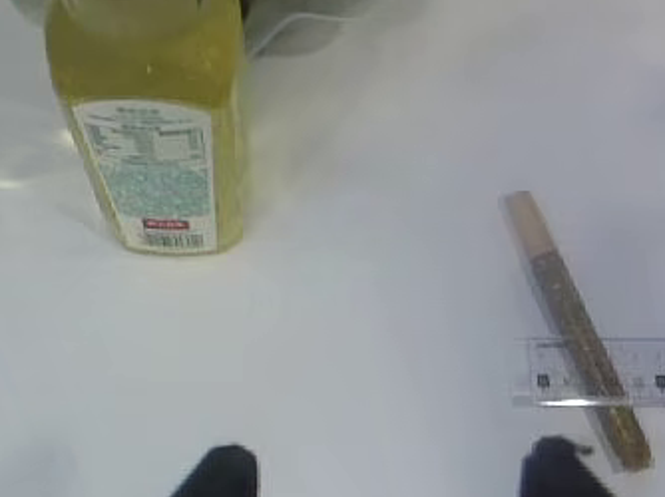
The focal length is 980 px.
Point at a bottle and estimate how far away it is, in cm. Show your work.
Location: (142, 12)
Opposite edges: (47, 38), (240, 21)
Apparent size = sqrt((240 - 47)^2 + (38 - 21)^2) = 194 px
Actual size: about 5.9 cm
Depth = focal length * actual size / apparent size = 980 * 5.9 / 194 = 29.8 cm
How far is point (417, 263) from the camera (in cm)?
43.0
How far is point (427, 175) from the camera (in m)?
0.448
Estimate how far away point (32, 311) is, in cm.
40.7
